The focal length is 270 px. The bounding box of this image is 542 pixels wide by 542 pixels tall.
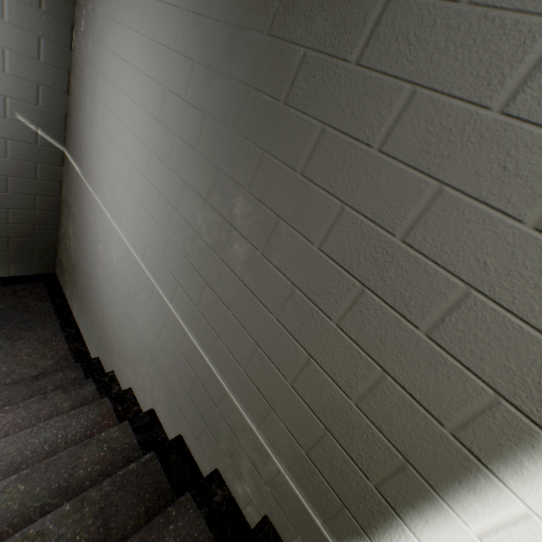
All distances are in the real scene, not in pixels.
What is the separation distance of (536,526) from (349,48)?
1.29 metres

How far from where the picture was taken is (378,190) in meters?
0.77

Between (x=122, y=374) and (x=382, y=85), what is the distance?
2.48 metres

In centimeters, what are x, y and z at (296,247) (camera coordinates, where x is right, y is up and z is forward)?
(9, 8, 97)

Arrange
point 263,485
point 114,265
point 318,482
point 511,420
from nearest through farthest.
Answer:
point 511,420 < point 318,482 < point 263,485 < point 114,265

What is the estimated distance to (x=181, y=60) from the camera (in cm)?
130

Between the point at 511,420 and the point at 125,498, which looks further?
the point at 125,498

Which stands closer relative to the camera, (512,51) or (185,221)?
(512,51)

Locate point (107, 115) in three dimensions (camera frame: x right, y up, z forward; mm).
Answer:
(-1152, 1093, 1905)

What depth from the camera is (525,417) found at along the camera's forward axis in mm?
610

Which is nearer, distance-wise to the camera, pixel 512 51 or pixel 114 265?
pixel 512 51

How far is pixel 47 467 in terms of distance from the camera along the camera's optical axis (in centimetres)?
141

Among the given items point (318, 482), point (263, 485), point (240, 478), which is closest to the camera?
point (318, 482)

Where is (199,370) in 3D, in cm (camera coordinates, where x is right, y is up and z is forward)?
(-38, -53, 145)

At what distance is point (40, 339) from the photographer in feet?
8.51

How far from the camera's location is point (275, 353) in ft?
3.55

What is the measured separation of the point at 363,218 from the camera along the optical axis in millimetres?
803

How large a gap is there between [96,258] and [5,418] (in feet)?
4.01

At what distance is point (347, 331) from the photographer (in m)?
0.87

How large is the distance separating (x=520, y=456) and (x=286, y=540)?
102 cm

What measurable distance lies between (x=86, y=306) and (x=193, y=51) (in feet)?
7.90

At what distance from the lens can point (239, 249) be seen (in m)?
1.16

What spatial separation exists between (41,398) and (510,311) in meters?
2.67
